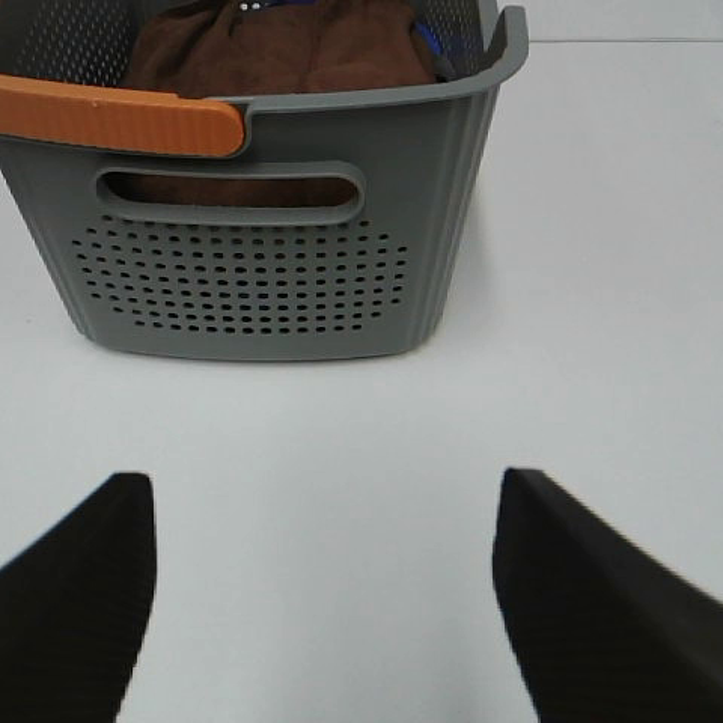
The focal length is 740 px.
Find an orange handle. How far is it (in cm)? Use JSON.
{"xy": [119, 119], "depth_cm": 29.9}
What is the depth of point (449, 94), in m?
0.30
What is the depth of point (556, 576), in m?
0.10
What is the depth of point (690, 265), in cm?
50.6
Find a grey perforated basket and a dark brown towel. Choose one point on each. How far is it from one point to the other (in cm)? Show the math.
Grey perforated basket: pixel (202, 282), depth ~ 38.6 cm
Dark brown towel: pixel (202, 48), depth ~ 48.1 cm
Difference in the image plane ~ 15.7 cm
Depth difference = 48.1 - 38.6 = 9.5 cm
Distance = sqrt(difference in the image plane**2 + depth difference**2) = sqrt(15.7**2 + 9.5**2) = 18.4 cm
